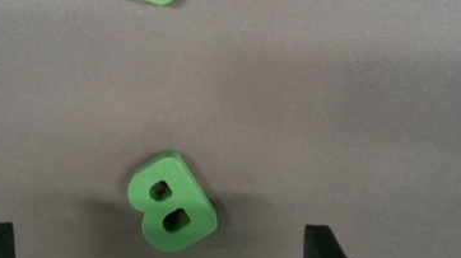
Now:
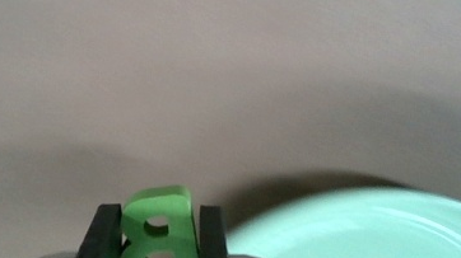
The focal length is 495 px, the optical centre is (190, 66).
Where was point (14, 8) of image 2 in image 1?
[323, 183]
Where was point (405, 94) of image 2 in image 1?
out of view
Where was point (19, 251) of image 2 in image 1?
out of view
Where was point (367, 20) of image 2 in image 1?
out of view
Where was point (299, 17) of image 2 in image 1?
out of view
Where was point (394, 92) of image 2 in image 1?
out of view
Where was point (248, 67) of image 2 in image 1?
out of view
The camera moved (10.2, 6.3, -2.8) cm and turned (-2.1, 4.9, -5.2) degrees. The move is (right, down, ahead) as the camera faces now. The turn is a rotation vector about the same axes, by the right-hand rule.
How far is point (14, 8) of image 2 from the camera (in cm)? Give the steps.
Same point in image 1: (323, 183)
Lens distortion: small
Without the rotation = (323, 183) rotated by (2.1, -4.9, 5.2) degrees = (268, 171)
Parallax in x = 268 − 14 = 254 px
Pixels from centre = 268 − 190 = 78 px
Depth = (focal length × move right − pixels from centre × move ahead) / parallax = (495 × 10.2 − 78 × (-2.8)) / 254 = (5049 − (-218.4)) / 254 = 5267.4 / 254 = 20.7 cm
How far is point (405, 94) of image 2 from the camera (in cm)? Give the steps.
Same point in image 1: out of view, so can't triangulate
Depth by eye ≈ 21.5 cm
